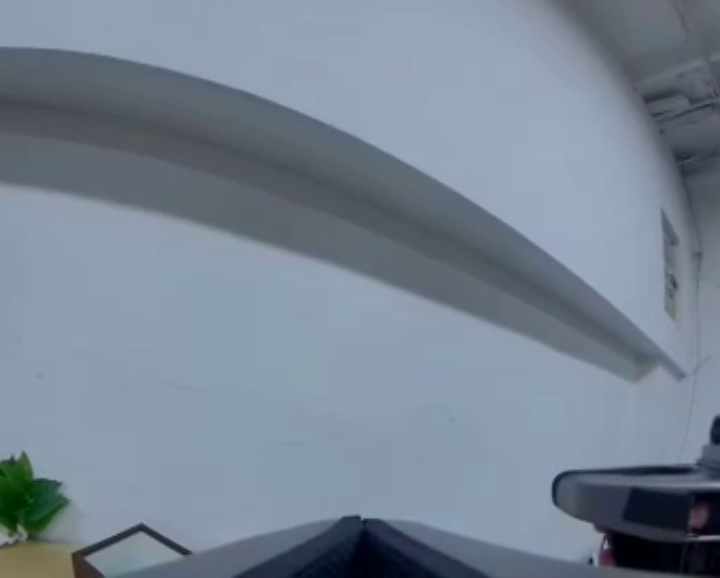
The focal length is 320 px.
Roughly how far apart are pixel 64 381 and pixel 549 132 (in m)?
1.290

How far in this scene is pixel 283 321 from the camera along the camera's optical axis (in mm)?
602

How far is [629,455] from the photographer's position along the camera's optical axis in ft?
4.569

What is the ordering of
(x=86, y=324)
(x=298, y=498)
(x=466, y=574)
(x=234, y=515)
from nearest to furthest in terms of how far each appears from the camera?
(x=466, y=574) → (x=86, y=324) → (x=234, y=515) → (x=298, y=498)

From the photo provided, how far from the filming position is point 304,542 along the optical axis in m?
0.079

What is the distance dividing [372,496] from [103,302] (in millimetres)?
673

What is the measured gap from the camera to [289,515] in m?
0.538

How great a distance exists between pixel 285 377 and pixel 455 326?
45.1 cm

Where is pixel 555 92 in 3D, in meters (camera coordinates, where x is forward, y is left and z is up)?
(0.949, -0.640, 0.692)

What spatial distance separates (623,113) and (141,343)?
222.4 cm

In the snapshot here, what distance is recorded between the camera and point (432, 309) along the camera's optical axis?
2.531 ft

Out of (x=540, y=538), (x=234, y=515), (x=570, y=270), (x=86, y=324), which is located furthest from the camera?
(x=540, y=538)

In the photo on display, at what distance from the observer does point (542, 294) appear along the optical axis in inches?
39.86

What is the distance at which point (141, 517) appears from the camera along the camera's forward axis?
16.33 inches

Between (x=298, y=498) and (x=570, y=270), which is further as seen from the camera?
(x=570, y=270)

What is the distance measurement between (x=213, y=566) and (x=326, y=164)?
64.7 cm

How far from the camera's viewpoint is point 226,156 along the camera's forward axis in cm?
59.6

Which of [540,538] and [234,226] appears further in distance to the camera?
[540,538]

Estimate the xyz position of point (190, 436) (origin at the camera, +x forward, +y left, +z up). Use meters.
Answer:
(0.487, 0.306, -0.250)

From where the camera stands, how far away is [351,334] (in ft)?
2.175

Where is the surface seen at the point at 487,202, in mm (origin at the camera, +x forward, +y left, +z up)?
(663, -265, 189)

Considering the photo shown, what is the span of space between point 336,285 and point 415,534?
0.590 meters

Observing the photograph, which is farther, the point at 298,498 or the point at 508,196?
the point at 508,196
